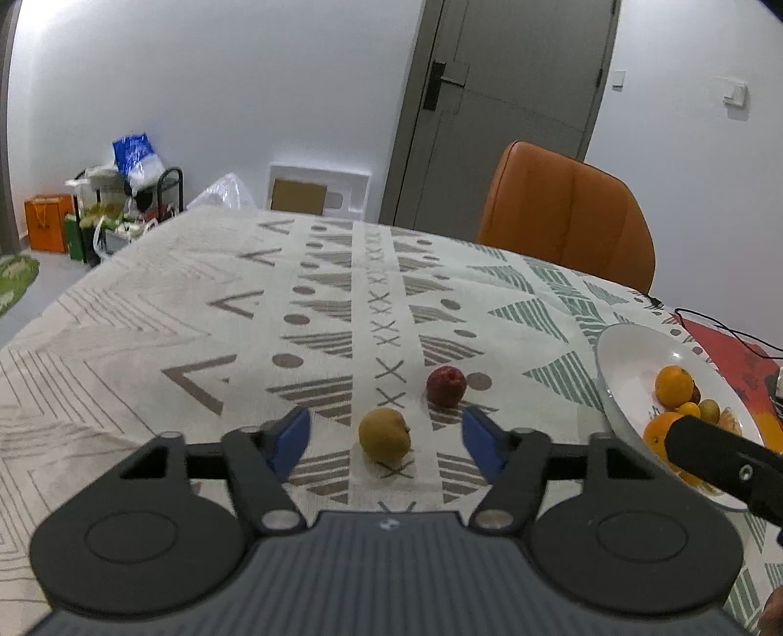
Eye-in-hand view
Question: How much jaw opening does the yellow-brown pear require? Answer in cm. Number only.
Answer: 2.6

Question: How far apart, point to point, are the yellow-brown pear at pixel column 384, row 434 and the tablecloth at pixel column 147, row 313? Answer in cm. Number only.
Answer: 19.9

